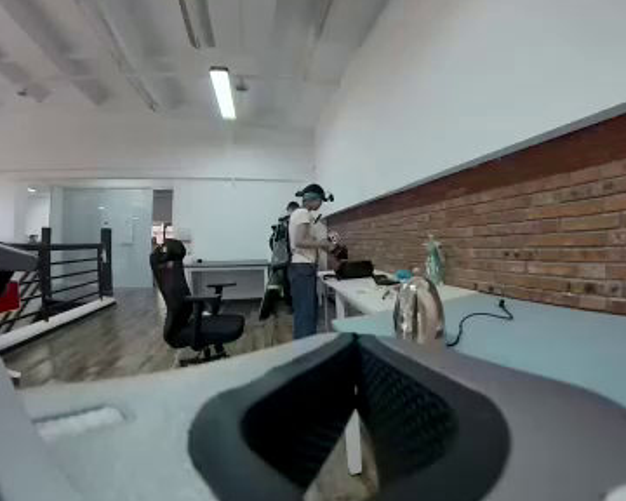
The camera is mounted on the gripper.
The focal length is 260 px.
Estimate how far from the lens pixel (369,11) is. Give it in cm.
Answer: 170.3 centimetres
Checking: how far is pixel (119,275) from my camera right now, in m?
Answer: 4.405 metres
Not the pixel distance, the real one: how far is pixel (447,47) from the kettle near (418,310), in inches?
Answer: 51.9 inches
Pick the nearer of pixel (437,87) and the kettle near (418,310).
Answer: the kettle near (418,310)
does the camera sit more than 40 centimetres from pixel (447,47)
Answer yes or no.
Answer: yes
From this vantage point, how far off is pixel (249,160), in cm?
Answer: 410.2 centimetres
